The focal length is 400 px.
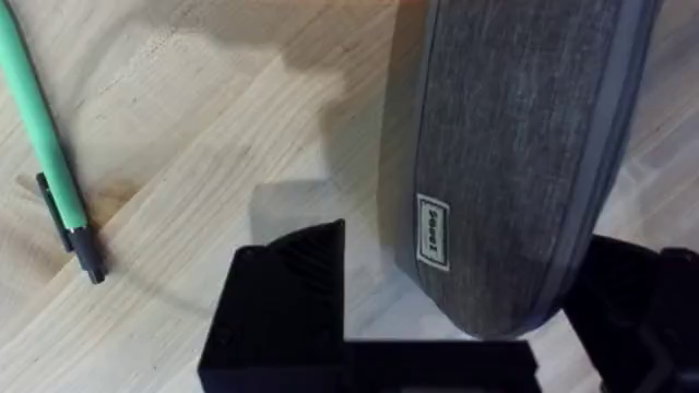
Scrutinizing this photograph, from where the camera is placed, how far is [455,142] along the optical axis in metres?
0.17

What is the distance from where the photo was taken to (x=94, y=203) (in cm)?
21.3

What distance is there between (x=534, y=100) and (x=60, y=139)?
0.724ft

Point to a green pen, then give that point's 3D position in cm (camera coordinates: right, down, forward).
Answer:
(49, 164), at (-14.7, -1.8, 19.7)

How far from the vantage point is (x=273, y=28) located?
0.20 meters

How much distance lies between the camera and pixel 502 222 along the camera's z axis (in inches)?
6.26

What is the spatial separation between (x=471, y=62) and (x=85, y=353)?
0.26 meters

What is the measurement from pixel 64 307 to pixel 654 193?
36.6cm

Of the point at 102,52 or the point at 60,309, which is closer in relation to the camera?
the point at 102,52

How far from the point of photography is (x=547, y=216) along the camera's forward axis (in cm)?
14.6

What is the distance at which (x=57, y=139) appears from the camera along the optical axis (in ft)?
0.66

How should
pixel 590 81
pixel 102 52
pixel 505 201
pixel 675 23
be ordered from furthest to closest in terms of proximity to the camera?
pixel 675 23 > pixel 102 52 > pixel 505 201 > pixel 590 81

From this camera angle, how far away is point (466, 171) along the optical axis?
170 mm

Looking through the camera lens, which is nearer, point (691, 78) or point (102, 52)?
point (102, 52)

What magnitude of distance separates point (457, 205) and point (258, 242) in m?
0.12

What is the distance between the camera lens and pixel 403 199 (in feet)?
0.75

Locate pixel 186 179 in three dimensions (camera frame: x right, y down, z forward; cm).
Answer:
(-8.7, -1.1, 21.5)

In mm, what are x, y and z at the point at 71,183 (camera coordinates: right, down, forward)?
(-141, -8, 204)
